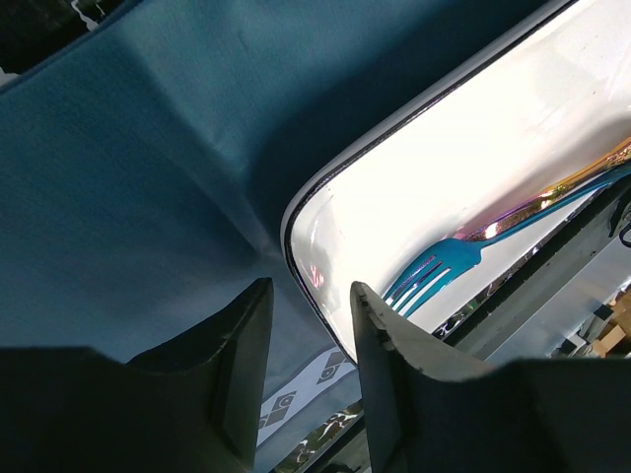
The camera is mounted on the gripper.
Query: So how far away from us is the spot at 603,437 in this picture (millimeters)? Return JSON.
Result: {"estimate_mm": 30}
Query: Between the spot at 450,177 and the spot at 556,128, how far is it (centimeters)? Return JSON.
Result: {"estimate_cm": 8.3}
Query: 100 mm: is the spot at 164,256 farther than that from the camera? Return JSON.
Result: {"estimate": true}
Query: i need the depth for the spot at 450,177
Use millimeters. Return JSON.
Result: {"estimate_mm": 189}
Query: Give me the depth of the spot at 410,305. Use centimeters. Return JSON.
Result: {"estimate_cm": 22.3}
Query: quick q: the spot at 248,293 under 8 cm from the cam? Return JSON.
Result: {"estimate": false}
